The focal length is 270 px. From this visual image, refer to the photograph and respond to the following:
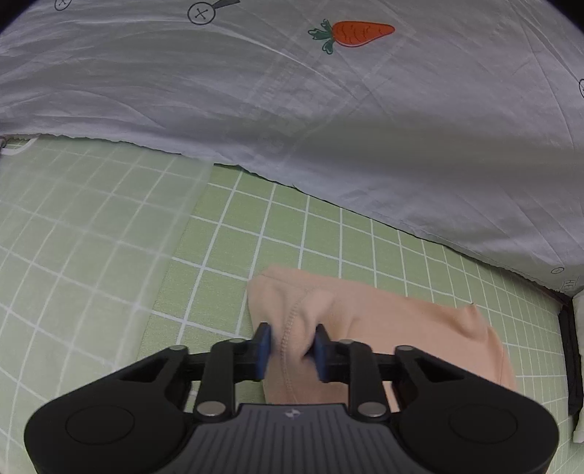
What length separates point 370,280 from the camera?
253 millimetres

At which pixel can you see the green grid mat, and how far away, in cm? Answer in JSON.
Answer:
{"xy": [256, 237], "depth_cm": 23.9}

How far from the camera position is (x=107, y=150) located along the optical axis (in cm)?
23.9

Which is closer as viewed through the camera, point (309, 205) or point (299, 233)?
point (299, 233)

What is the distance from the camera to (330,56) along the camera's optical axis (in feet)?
0.633

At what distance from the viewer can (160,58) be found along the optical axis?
19.6 centimetres

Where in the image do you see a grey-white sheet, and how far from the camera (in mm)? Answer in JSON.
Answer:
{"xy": [328, 109], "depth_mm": 230}

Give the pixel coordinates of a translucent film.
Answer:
[73, 226]

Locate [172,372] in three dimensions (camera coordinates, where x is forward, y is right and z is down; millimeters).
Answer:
(76, -38, 34)

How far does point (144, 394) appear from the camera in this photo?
0.201 ft

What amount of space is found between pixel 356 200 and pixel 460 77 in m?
0.184

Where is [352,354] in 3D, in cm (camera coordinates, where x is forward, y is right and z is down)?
(9.4, 2.2, 3.3)

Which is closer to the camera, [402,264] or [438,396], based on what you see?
[438,396]

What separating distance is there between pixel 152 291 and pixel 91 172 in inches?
6.41

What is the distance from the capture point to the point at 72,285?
0.160m

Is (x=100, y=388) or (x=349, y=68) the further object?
(x=349, y=68)

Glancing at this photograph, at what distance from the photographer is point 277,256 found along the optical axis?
0.235 metres

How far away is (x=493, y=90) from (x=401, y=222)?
19.4cm

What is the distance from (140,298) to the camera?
17.7cm

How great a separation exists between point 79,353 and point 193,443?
0.515 ft
